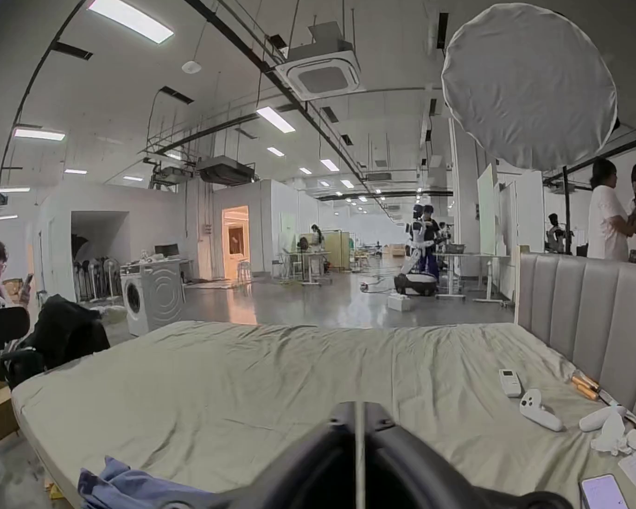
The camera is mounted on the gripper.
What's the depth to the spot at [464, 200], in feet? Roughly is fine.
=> 17 feet
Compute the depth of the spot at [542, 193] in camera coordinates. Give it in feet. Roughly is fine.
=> 6 feet
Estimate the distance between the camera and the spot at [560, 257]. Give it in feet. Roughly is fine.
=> 2 feet
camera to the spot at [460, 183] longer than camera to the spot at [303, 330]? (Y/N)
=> Y
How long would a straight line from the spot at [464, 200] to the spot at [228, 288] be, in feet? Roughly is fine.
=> 20 feet
